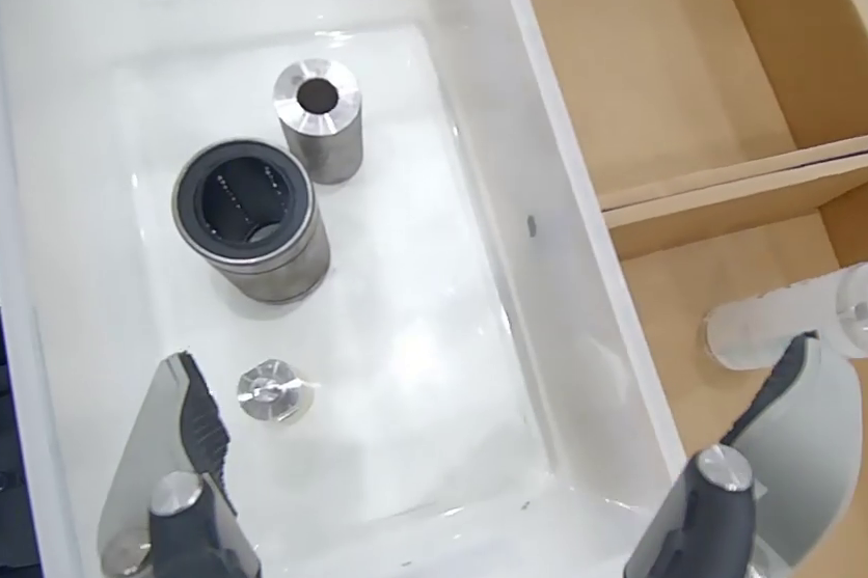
**For a 2 centimetres opening, is the small steel cylinder seen at 321,119 narrow enough? Return a boolean.**
False

**Determine the length of the small steel cylinder seen at 321,119.**
5.8 centimetres

**Give me the depth of the black-lined bearing seen at 250,225.**
24.4 centimetres

